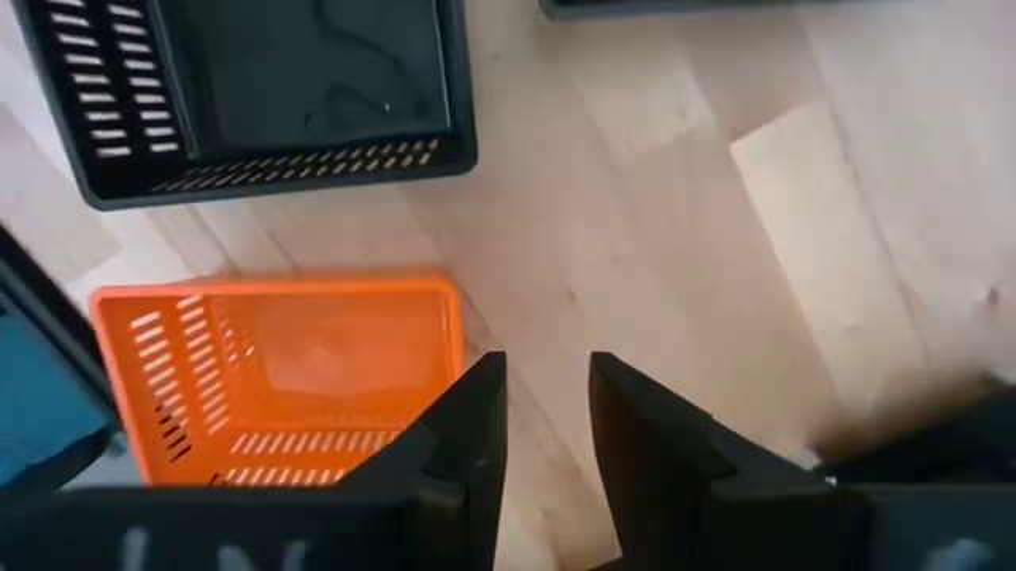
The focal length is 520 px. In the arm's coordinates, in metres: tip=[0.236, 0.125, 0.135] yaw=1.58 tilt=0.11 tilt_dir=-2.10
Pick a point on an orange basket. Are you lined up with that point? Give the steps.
Orange basket: pixel (280, 373)
Spot straight below the gripper: (556, 234)
Offset right in the picture ≈ -0.144 m
Offset up in the picture ≈ -0.077 m
Picture right, in the arm's axes = (cos(yaw), sin(yaw)) = (cos(1.58), sin(1.58)) = (-0.009, 1.000)
Picture up, in the arm's axes = (-sin(yaw), cos(yaw)) = (-1.000, -0.009)
Move = offset right × picture right + offset up × picture up = -0.144 × (-0.009, 1.000) + (-0.077) × (-1.000, -0.009) = (0.078, -0.143) m
Target = tip + move = (0.236, 0.125) + (0.078, -0.143) = (0.314, -0.018) m
Distance to move = √(0.078² + (-0.143)²) = 0.163 m
Lined up (within 0.02 m)? 0.163 ≥ 0.02, so no
